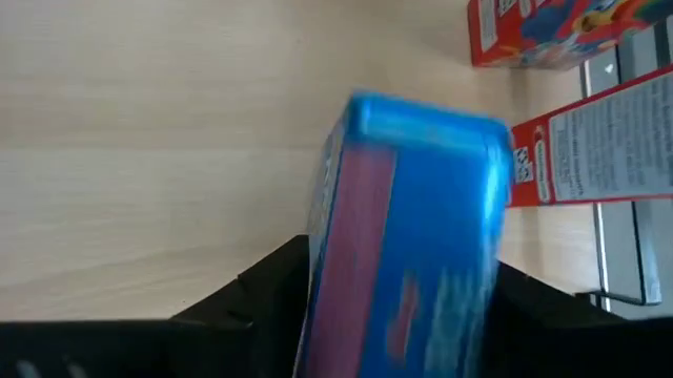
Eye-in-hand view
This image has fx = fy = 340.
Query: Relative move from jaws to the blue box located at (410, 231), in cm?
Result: 0.2 to the right, then 2.6 up, then 3.8 back
